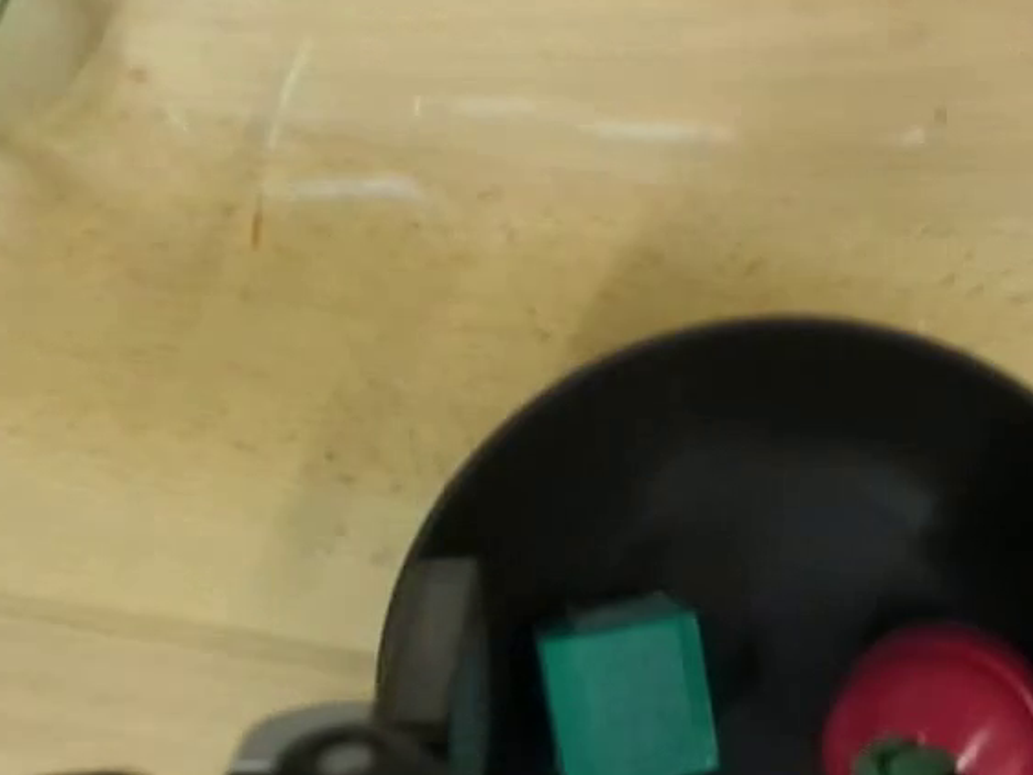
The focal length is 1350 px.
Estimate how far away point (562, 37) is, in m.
0.320
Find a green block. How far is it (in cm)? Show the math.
Pixel: (633, 702)
Endpoints: (546, 710), (709, 682)
Span in pixels = √((709 − 546)² + (710 − 682)²) = 165 px
Real span ≈ 3.9 cm
Depth = focal length × real span ÷ span in pixels = 1350 × 3.9 ÷ 165 = 31.9 cm
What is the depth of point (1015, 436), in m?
0.280
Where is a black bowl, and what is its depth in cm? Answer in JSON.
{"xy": [764, 439], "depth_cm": 32.6}
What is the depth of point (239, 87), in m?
0.327
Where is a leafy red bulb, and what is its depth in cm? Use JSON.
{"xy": [940, 691], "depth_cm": 29.6}
